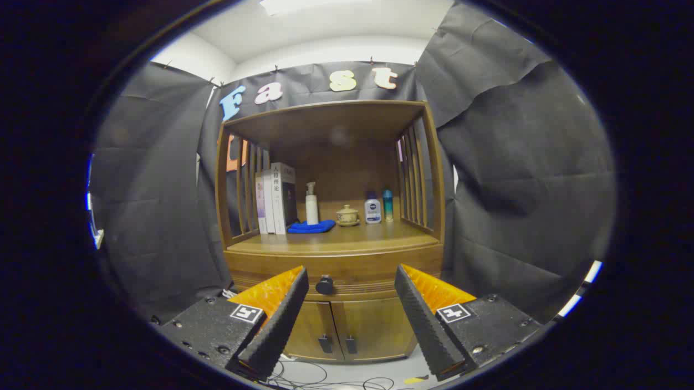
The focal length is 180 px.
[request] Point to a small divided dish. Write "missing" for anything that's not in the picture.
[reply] missing
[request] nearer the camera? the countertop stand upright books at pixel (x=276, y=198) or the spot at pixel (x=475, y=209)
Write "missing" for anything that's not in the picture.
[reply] The countertop stand upright books at pixel (x=276, y=198).
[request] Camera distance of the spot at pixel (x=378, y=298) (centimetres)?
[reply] Approximately 34.3 centimetres.
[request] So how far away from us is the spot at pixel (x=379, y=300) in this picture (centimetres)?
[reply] Approximately 34.3 centimetres.
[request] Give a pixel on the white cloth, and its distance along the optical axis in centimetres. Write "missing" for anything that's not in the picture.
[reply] missing
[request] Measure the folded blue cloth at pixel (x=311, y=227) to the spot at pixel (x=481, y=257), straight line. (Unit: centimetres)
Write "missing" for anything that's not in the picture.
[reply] Approximately 82.4 centimetres.
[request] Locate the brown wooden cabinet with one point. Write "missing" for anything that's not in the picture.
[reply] (x=332, y=257)
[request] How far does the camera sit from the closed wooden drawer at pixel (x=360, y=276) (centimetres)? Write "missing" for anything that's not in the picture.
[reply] Approximately 34.7 centimetres.
